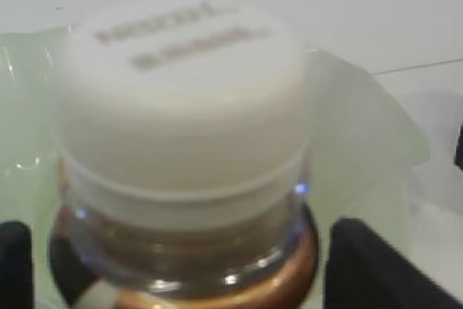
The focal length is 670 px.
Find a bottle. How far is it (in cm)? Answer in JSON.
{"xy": [183, 239], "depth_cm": 7.8}
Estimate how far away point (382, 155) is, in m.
0.263
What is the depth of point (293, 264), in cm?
8.5
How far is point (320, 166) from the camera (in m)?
0.295
